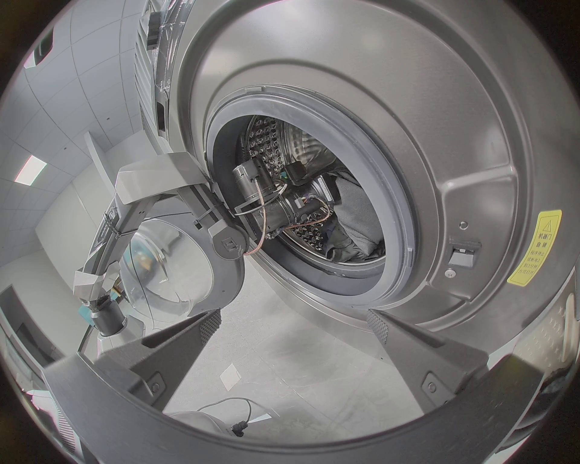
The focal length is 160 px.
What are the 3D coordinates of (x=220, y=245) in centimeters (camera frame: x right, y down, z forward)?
(-10.7, 2.3, 22.8)

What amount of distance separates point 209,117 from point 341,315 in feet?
1.267

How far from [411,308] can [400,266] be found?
73 millimetres

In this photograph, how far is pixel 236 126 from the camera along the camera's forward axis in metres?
0.184

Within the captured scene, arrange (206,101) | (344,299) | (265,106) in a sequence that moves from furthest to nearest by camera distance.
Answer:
(344,299), (206,101), (265,106)

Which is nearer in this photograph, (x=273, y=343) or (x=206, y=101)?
(x=206, y=101)

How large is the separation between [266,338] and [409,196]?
695mm

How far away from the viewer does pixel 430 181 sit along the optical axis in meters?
0.065

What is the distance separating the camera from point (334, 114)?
75mm

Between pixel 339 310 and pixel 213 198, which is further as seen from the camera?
pixel 339 310

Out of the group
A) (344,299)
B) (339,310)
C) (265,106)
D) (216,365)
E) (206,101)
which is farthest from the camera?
(216,365)

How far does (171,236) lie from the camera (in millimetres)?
329

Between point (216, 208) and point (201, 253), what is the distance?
196mm

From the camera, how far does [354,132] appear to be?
2.92 inches

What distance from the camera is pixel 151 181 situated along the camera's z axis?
0.572ft

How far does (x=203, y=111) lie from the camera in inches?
6.02

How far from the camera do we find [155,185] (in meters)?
0.178

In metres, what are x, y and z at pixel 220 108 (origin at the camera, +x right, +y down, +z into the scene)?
(-0.071, -0.125, 0.128)

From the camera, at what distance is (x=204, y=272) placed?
15.26 inches

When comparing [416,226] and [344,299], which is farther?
[344,299]

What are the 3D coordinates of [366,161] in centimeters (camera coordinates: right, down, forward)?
(4.4, -4.0, 8.0)

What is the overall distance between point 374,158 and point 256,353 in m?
0.719

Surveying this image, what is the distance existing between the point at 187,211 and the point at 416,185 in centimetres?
38.8
